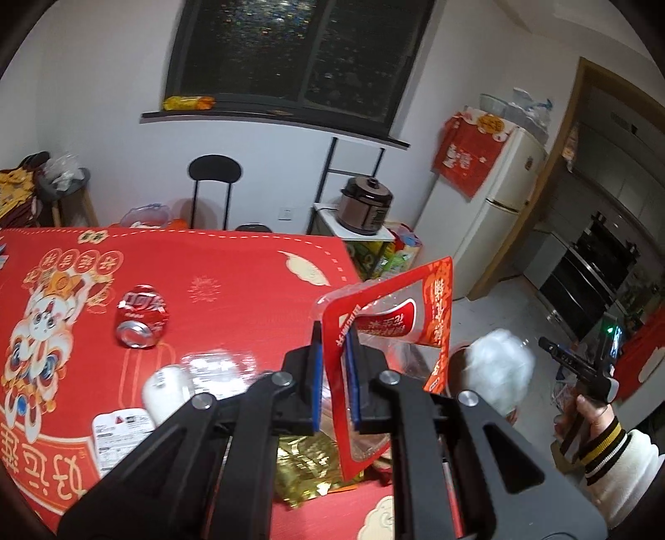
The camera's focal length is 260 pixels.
Estimate how far from the lens the crushed red soda can @ (141, 318) is. [feet] A rough figure will do.
1 foot.

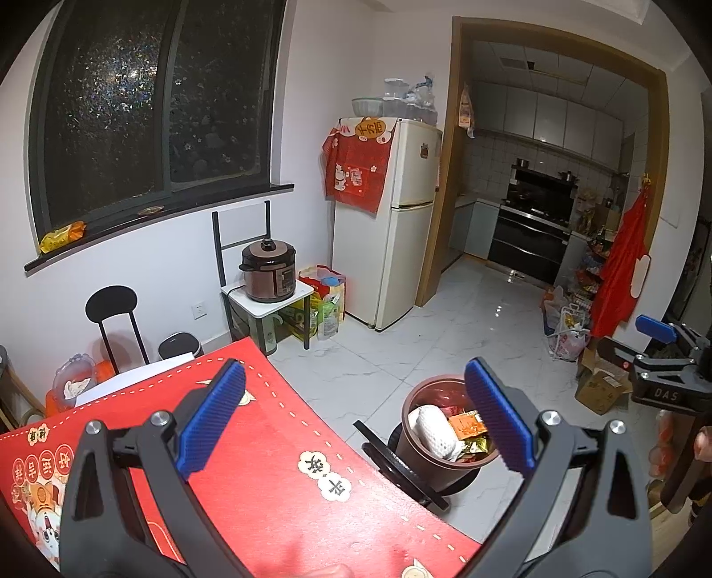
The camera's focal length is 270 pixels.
Estimate how far from the lens the spot at (343, 383) is. [feet] A rough figure will do.
5 feet.

